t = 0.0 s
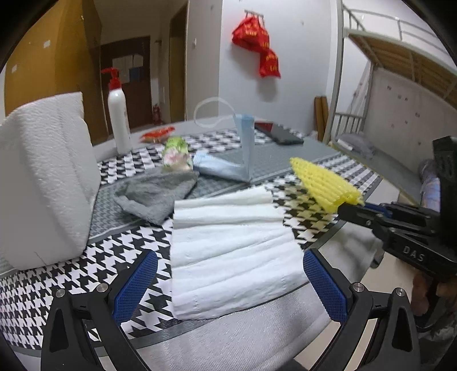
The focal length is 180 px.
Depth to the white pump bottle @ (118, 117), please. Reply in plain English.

About 276 mm from the camera.

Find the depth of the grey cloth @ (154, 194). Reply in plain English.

Maybe 197 mm.

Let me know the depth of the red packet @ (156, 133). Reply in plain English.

Roughly 367 mm from the viewpoint.

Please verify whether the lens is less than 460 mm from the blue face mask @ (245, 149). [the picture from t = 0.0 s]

Yes.

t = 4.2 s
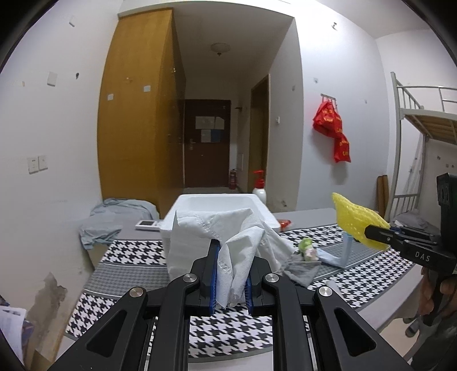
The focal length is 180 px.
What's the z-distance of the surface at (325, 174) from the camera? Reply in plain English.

About 1549 mm from the camera.

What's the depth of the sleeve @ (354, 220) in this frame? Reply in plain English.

The camera is 202 mm from the sleeve @ (354, 220).

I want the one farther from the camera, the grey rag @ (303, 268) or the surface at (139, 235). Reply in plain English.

The surface at (139, 235), by depth.

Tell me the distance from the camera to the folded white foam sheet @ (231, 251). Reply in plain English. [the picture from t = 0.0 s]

Maybe 144 mm.

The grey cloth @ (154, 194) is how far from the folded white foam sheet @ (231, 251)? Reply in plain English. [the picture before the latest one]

I'd say 117 mm.

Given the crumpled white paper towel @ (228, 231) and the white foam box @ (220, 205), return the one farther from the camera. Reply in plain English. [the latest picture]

My answer is the white foam box.

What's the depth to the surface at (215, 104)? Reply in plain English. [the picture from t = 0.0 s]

Depth: 1319 mm.

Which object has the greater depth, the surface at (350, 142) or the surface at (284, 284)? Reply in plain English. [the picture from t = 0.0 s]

I'd go with the surface at (350, 142).

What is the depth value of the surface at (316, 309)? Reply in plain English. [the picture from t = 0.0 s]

Depth: 111 mm.

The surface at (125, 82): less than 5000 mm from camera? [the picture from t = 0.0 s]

Yes.

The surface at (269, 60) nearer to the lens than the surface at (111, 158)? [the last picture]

No.

